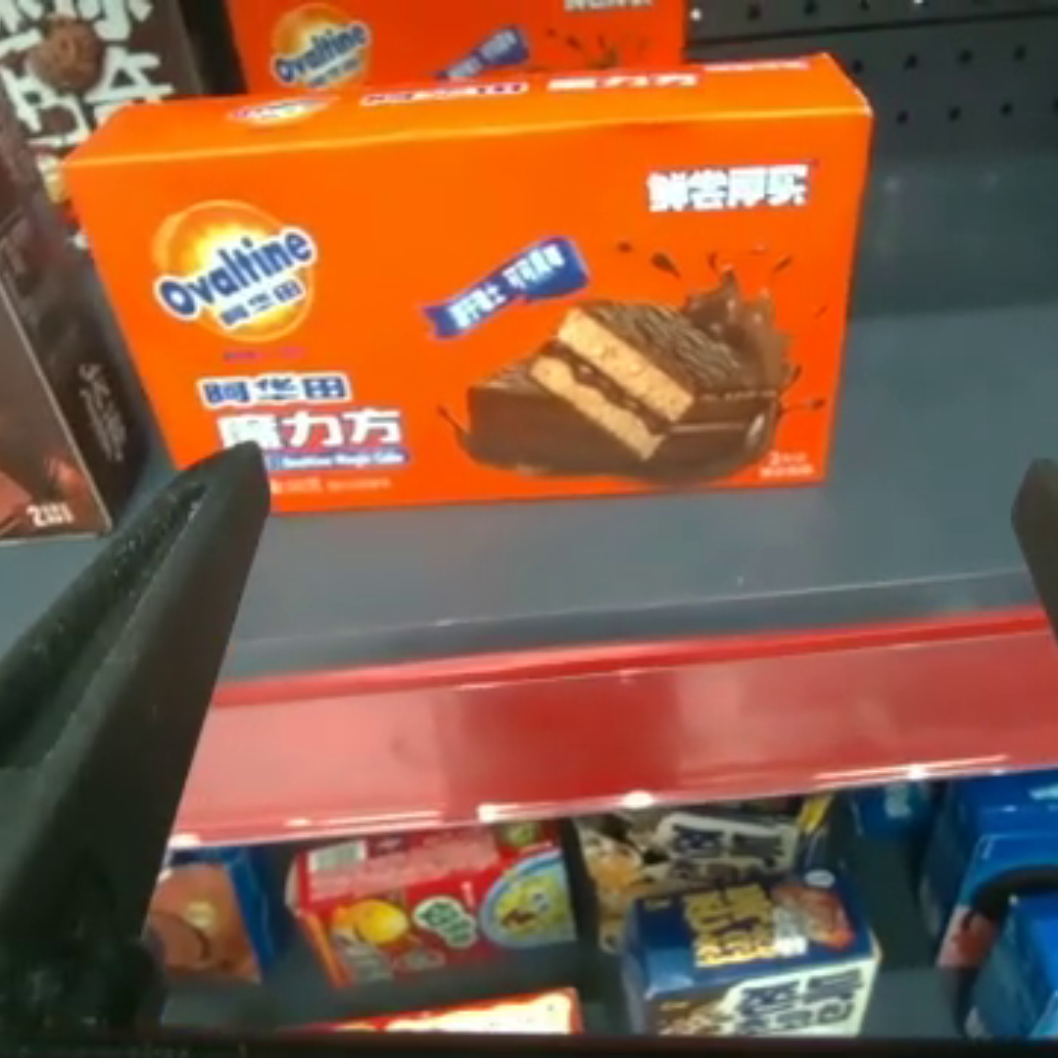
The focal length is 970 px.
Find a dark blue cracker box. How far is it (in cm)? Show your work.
Location: (750, 953)
Edges: (624, 953), (880, 953)
Size in the image = 880 - 624 = 256 px
True size ≈ 11.3 cm
Depth = focal length · true size / size in the image = 970 · 11.3 / 256 = 42.8 cm
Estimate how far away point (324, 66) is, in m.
0.377
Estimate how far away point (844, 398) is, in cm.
29.5
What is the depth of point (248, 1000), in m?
0.577
